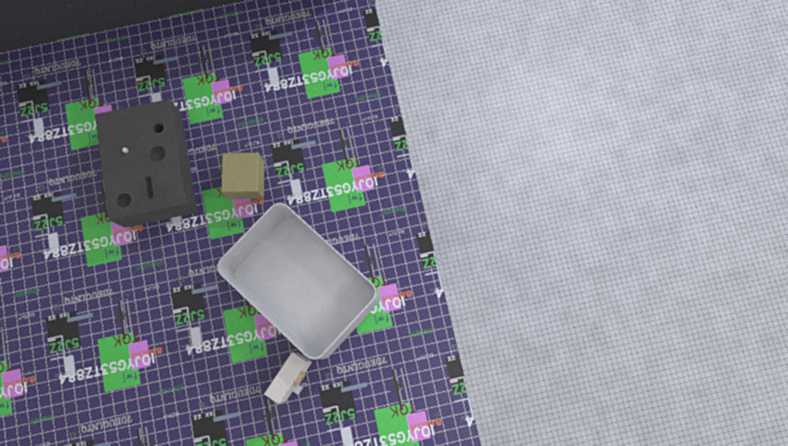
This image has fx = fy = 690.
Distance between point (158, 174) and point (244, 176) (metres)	0.14
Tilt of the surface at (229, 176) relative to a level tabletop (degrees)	0
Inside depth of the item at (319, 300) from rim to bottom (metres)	0.10
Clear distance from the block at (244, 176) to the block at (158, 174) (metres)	0.06
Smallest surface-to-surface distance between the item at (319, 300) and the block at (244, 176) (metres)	0.05
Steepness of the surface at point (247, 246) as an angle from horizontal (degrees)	90
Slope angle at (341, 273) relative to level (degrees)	0
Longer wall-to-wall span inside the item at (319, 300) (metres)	0.21
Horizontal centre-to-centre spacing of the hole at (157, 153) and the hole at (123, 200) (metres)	0.09
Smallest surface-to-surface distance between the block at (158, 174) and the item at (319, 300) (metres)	0.12
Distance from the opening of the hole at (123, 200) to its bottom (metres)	0.01
